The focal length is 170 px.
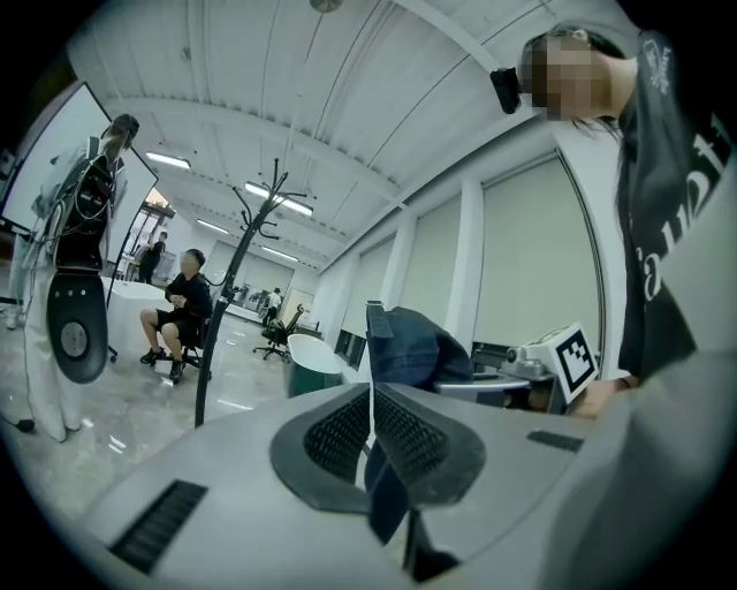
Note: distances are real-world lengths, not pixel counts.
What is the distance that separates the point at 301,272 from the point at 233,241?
250.4 cm

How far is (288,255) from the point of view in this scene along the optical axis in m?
4.579

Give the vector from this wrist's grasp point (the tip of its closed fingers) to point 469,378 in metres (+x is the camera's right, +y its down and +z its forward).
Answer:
(0.096, 0.036, 0.051)

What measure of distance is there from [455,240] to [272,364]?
332.5 cm

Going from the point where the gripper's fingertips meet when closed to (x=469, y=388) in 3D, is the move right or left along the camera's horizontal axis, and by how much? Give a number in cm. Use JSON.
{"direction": "right", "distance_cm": 9.1}

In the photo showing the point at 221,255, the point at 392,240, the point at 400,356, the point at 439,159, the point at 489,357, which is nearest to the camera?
the point at 400,356

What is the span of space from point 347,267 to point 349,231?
2.657 feet

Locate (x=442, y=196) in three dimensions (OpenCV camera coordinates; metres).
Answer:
(0.797, -1.102, 1.721)

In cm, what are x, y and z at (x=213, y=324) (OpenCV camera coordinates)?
(-76.3, 14.4, 66.5)

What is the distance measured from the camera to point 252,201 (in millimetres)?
2988

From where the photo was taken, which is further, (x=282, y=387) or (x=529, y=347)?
(x=282, y=387)

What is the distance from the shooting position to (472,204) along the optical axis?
1.238 meters

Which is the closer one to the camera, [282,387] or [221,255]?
[282,387]

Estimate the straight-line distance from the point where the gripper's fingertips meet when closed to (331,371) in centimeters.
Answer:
199.2

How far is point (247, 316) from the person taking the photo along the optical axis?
437.5cm

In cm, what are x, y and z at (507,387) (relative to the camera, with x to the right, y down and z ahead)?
(13.8, 9.5, 13.8)

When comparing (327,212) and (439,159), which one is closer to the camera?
(439,159)

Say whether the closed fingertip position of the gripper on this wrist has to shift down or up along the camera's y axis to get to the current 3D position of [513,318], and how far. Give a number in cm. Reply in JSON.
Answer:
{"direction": "down", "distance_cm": 9.7}

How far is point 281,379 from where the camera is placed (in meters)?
2.294

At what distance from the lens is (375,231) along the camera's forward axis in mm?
2988

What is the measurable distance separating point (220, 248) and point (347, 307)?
4.495 meters

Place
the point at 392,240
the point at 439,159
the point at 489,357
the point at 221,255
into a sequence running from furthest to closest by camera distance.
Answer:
the point at 221,255 > the point at 392,240 > the point at 439,159 > the point at 489,357

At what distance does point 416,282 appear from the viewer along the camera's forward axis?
1.804m

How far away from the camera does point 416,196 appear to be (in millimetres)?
2048

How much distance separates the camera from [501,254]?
43.12 inches

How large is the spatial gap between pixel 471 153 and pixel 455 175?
0.300 meters

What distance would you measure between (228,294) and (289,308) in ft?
13.287
